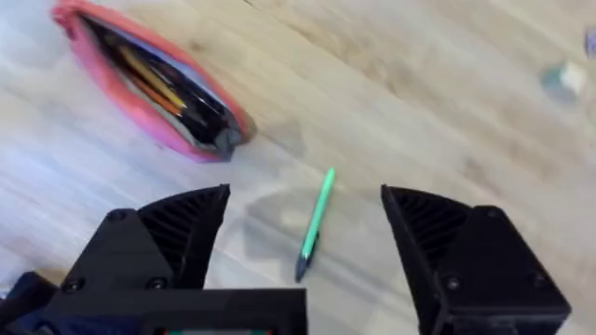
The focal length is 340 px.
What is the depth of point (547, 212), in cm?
44.5
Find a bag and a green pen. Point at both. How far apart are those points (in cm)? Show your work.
Bag: at (145, 73), depth: about 37.9 cm
Green pen: at (311, 238), depth: about 41.2 cm
Offset in the image plane: about 26.6 cm
Depth offset = 41.2 - 37.9 = 3.3 cm
Straight-line distance = sqrt(offset in the image plane^2 + depth offset^2) = sqrt(26.6^2 + 3.3^2) = 26.8 cm
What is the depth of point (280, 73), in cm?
42.9
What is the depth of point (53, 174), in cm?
40.2
